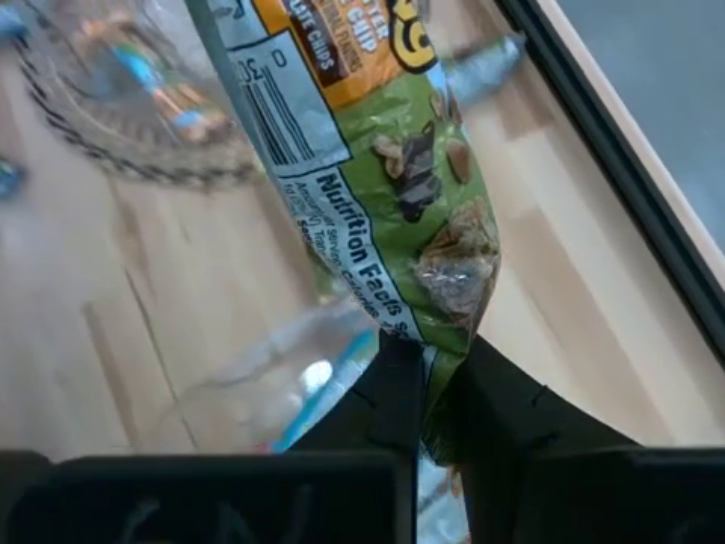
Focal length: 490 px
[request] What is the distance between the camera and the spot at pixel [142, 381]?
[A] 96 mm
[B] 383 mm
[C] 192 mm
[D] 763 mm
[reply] B
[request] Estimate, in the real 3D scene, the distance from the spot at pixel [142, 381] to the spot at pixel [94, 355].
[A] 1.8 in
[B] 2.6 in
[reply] A
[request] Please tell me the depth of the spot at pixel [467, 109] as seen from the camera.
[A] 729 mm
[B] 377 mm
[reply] B
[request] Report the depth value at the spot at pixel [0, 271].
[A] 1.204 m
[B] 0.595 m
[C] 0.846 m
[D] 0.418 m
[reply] D
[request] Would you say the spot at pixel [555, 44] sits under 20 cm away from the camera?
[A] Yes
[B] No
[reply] B
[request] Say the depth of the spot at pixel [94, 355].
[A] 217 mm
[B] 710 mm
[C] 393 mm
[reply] C
